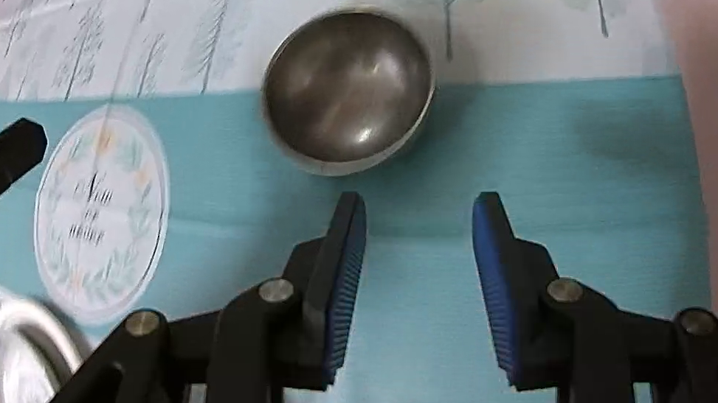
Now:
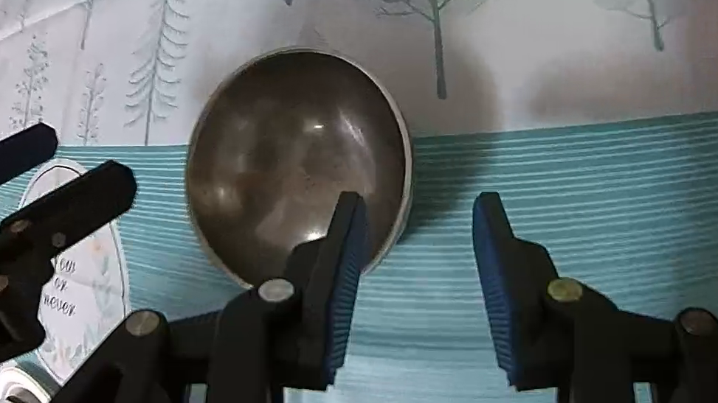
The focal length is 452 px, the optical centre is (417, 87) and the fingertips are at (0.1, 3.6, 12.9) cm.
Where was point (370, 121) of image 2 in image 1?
[404, 60]
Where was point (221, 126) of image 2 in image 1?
[290, 61]
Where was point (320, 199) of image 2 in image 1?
[363, 117]
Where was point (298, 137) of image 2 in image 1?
[348, 73]
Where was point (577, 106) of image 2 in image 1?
[544, 71]
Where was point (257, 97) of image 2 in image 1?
[321, 43]
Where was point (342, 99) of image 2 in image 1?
[388, 48]
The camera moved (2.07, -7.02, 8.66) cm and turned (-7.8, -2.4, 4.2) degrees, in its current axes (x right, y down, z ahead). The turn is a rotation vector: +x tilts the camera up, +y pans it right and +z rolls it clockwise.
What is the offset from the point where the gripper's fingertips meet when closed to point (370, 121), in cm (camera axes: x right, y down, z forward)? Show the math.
In image 1: (404, 60)
Lens distortion: small
Corrected for the turn = (404, 60) rotated by (7.8, 2.4, -4.2) degrees = (419, -2)
Shift in y = -2 - 121 = -123 px
Pixels from centre = -2 - 87 = -89 px
Depth = (focal length × move down - pixels from centre × move ahead) / shift = (452 × (-7.02) - (-89) × 8.66) / (-123) = (-3173.04 - (-770.74)) / (-123) = -2402.3 / (-123) = 19.5 cm
Right of the camera = (x - centre x) × depth / focal length = (370 - 417) × 19.5 / 452 = -2.0 cm
Down from the camera = (y - centre y) × depth / focal length = (121 - 87) × 19.5 / 452 = 1.5 cm
Offset = (right, down, depth) - fingertips = (-2.0, 1.5, 19.5) - (0.1, 3.6, 12.9) = (-2.1, -2.1, 6.6) cm
If I closed now, would that point be between the fingertips? no
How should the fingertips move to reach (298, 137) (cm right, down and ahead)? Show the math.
In image 1: (348, 73)
Lens distortion: small
Corrected for the turn = (348, 73) rotated by (7.8, 2.4, -4.2) degrees = (363, 16)
Shift in y = 16 - 137 = -121 px
Pixels from centre = 16 - 87 = -71 px
Depth = (focal length × move down - pixels from centre × move ahead) / shift = (452 × (-7.02) - (-71) × 8.66) / (-121) = (-3173.04 - (-614.86)) / (-121) = -2558.18 / (-121) = 21.1 cm
Right of the camera ≈ -5.8 cm
Down from the camera ≈ 2.4 cm
Offset = (right, down, depth) - fingertips = (-5.8, 2.4, 21.1) - (0.1, 3.6, 12.9) = (-5.9, -1.2, 8.2) cm
If I closed now, would that point be between the fingertips? no
